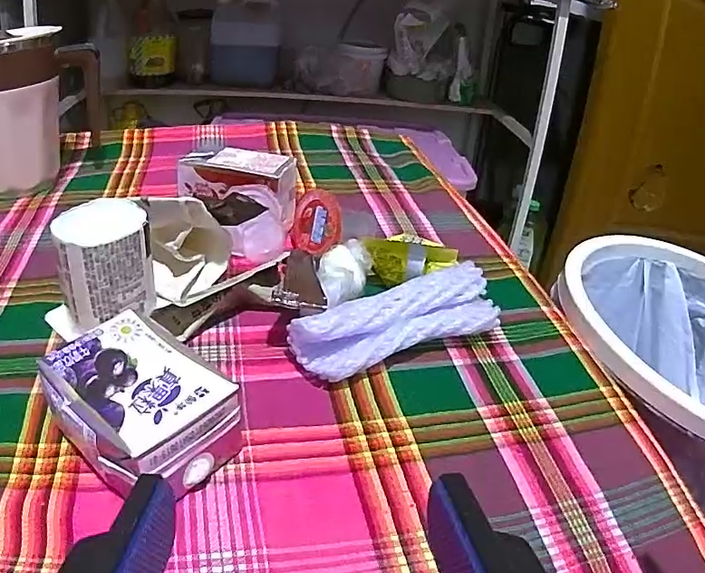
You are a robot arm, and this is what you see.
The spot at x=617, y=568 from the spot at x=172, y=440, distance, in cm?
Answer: About 17.8 cm.
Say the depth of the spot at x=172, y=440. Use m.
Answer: Roughly 0.176 m from the viewpoint.
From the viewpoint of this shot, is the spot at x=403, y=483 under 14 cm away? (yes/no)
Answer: no
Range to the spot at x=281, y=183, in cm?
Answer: 34.3 cm, roughly.
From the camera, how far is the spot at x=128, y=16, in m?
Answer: 1.112 m, roughly.
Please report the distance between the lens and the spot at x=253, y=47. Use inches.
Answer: Looks like 46.9 in.
